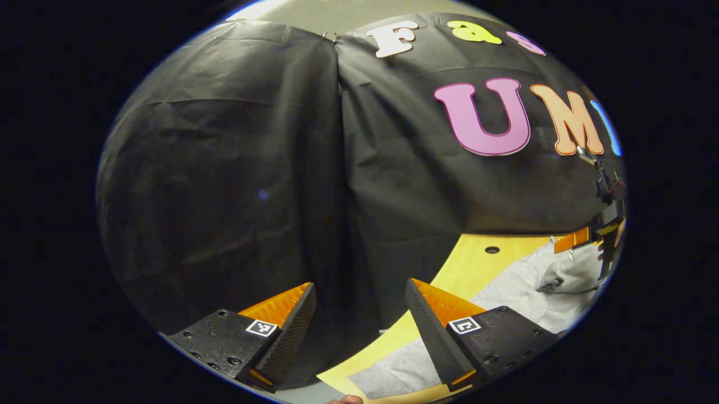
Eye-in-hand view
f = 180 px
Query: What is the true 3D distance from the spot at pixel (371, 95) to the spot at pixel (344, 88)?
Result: about 14.0 centimeters
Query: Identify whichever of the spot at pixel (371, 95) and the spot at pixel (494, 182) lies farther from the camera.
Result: the spot at pixel (371, 95)
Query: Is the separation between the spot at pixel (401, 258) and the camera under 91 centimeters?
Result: yes
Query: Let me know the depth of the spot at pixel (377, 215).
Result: about 69.3 centimeters
